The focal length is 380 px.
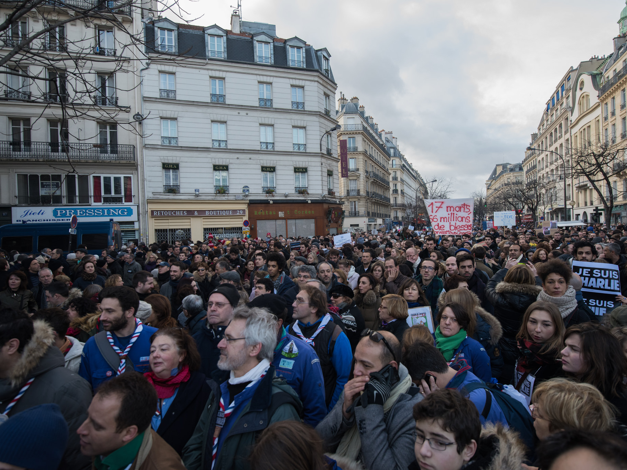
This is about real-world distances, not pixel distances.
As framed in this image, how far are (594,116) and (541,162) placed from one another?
2746 centimetres

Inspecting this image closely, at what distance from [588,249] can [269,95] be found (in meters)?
29.5

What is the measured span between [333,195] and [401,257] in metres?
27.6

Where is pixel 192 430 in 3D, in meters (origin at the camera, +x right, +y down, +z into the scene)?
(-0.90, 1.46, 2.88)

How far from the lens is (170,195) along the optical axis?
29386 mm

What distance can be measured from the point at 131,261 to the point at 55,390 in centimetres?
842

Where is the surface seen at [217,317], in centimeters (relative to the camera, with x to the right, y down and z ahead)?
(-95, 81, 380)

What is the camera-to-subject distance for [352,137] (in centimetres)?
5567

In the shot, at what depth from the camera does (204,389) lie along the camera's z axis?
9.83ft

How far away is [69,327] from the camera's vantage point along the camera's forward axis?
421 cm

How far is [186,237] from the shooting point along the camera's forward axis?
30101 millimetres

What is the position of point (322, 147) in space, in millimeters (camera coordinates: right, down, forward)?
(786, -7784, 34177)

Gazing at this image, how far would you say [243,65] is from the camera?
31.0m

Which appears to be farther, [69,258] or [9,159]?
[9,159]

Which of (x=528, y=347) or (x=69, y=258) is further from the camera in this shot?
(x=69, y=258)

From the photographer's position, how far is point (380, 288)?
6.78m

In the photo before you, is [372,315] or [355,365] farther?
[372,315]

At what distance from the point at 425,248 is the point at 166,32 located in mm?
27584

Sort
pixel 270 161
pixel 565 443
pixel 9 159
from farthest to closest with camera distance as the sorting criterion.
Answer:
pixel 270 161 → pixel 9 159 → pixel 565 443

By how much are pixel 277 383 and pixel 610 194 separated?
25801 mm

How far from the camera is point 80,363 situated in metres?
3.48

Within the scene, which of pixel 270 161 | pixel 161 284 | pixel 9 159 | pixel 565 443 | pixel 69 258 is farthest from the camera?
pixel 270 161

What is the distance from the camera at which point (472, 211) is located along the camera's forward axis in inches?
513
